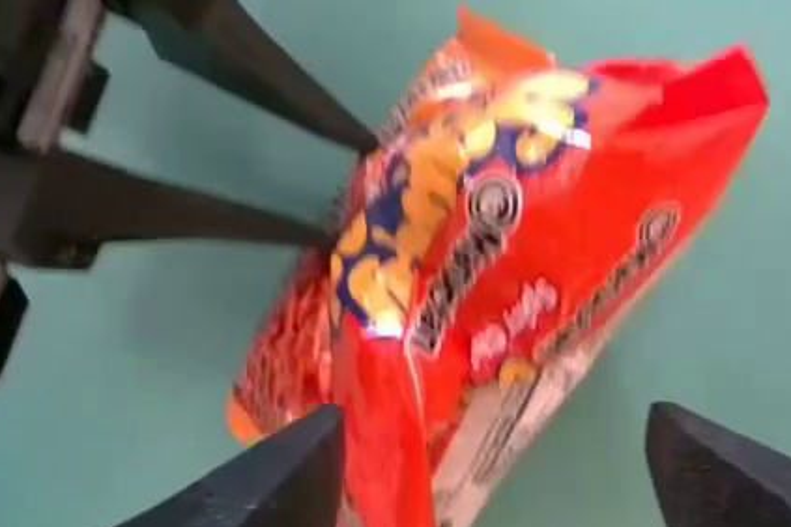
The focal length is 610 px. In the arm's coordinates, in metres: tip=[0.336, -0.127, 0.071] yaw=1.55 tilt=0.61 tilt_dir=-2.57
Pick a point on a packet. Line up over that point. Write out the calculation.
Packet: pixel (475, 320)
Where the gripper would land: (579, 433)
Error right in the picture ≈ -0.009 m
Error up in the picture ≈ 0.023 m
Picture right, in the arm's axes = (cos(yaw), sin(yaw)) = (cos(1.55), sin(1.55)) = (0.021, 1.000)
Picture up, in the arm's axes = (-sin(yaw), cos(yaw)) = (-1.000, 0.021)
Move = error right · picture right + error up · picture up = -0.009 · (0.021, 1.000) + 0.023 · (-1.000, 0.021) = (-0.023, -0.009) m
Target = tip + move = (0.336, -0.127) + (-0.023, -0.009) = (0.313, -0.136) m
Distance to move = √((-0.023)² + (-0.009)²) = 0.025 m
Lined up before the move (within 0.02 m)? 0.025 ≥ 0.02, so no
